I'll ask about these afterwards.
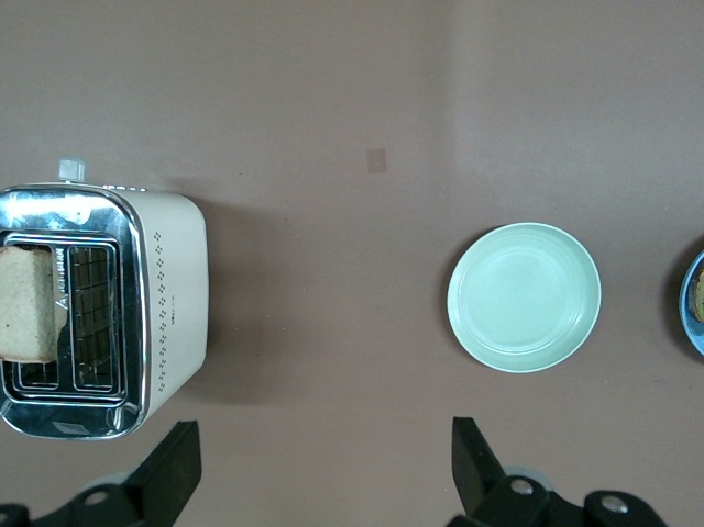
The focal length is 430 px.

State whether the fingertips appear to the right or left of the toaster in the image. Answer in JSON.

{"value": "right"}

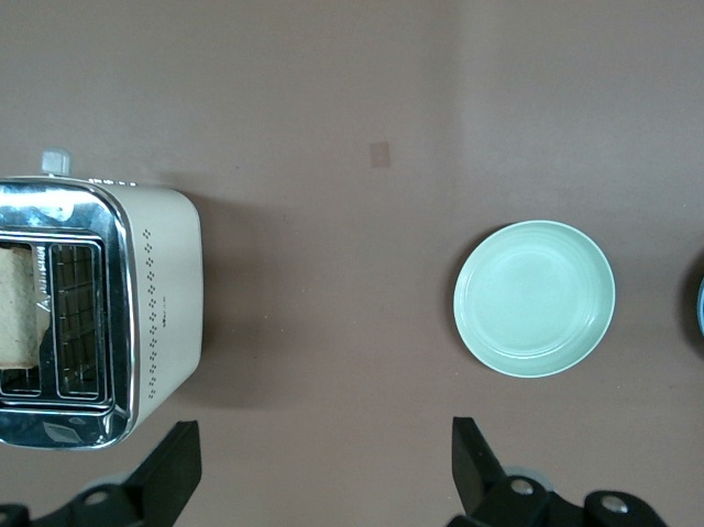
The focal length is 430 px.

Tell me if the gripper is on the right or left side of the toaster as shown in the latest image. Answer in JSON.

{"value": "right"}

